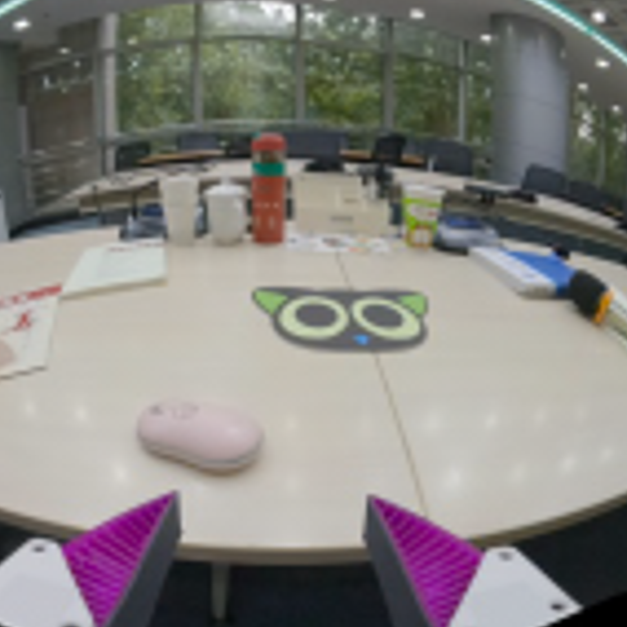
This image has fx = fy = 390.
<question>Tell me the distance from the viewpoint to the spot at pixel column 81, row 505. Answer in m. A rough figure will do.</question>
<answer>0.2</answer>
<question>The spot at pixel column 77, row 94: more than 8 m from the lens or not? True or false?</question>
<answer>False</answer>
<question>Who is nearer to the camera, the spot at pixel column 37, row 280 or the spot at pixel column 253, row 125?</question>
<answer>spot at pixel column 37, row 280</answer>
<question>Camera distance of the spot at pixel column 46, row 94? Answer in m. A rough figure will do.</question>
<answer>3.8</answer>
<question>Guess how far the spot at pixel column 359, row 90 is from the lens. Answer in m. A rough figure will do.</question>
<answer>4.8</answer>
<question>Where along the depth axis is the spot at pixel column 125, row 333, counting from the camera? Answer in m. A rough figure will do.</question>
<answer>0.4</answer>
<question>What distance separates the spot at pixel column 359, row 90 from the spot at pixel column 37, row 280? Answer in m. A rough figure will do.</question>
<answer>5.4</answer>
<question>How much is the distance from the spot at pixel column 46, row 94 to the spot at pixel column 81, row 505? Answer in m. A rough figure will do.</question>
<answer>6.1</answer>
